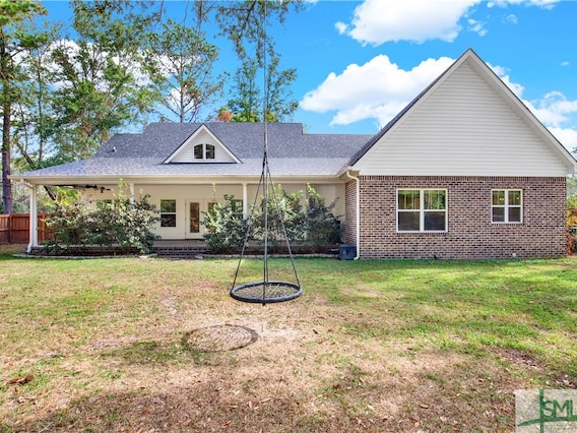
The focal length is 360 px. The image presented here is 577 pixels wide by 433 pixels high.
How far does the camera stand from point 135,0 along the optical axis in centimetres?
605

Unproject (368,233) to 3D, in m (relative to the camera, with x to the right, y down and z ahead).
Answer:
(2.63, 0.55, 11.89)

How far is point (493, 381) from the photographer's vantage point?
350cm

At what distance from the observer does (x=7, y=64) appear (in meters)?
20.8

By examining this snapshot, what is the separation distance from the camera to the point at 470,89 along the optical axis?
38.5ft

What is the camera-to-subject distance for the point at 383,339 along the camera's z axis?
4.62 meters

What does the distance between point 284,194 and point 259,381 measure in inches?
459

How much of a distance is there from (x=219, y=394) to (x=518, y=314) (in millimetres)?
4833

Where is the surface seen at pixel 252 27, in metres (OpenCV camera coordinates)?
(-0.67, -3.54, 6.85)

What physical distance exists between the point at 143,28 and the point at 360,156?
7.68 m

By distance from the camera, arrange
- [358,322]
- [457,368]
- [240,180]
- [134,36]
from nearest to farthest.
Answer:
[457,368] < [358,322] < [134,36] < [240,180]

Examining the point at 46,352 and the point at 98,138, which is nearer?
the point at 46,352

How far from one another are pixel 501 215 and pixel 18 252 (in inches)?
706

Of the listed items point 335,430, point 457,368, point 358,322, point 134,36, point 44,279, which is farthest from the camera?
point 44,279

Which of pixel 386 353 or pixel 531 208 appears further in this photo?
pixel 531 208

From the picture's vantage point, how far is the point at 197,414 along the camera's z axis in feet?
9.98

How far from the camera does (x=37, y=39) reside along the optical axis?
67.1 ft

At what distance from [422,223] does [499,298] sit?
5520 mm

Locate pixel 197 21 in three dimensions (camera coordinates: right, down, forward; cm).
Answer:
(-159, -341, 640)

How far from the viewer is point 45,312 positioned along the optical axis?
19.7ft

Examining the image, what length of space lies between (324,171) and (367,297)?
7983mm

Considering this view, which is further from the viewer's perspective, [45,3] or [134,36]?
[45,3]

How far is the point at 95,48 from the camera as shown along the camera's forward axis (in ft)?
74.0
